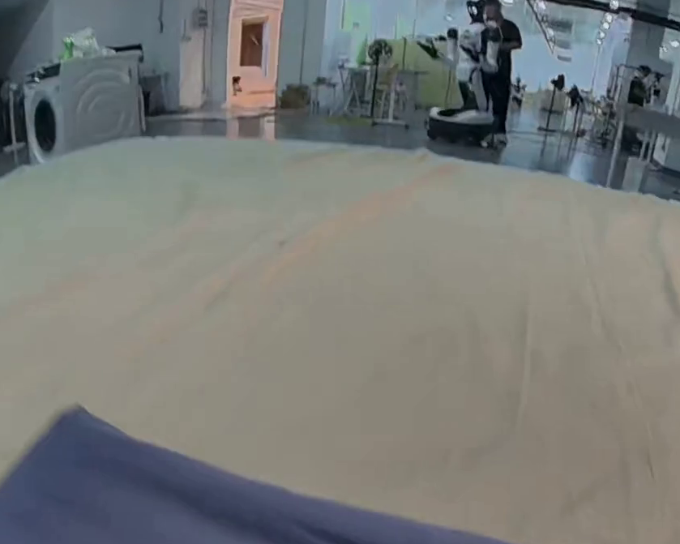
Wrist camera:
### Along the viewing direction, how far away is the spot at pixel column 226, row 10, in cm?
~692.7 centimetres.

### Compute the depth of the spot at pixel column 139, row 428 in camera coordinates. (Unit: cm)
~22.5 centimetres.

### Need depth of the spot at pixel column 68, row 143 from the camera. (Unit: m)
~2.366 metres.

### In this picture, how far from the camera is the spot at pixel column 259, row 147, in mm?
~1031 millimetres.

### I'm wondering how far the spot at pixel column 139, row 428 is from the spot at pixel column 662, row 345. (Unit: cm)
~36.8 centimetres.

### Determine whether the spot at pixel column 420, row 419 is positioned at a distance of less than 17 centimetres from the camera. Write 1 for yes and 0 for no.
0

